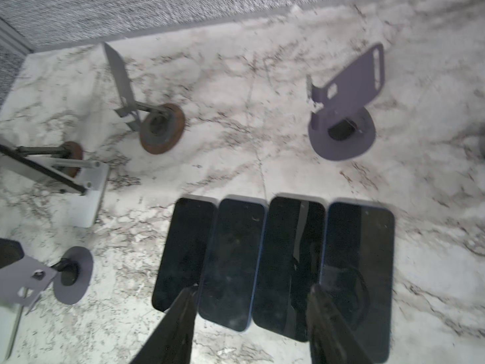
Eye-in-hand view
Right or left: which way would the white-based stand at [82, 198] need to move to be horizontally centred in the frame? right
Looking at this photo, which direction (right or left) should the gripper shift to avoid the dark tilted slab at [16, 164]? right
Would going 50 centimetres forward leave the gripper's fingertips short of the dark tilted slab at [16, 164]? no
fingertips past the white-based stand at [82, 198] after moving the gripper 10 centimetres forward? no
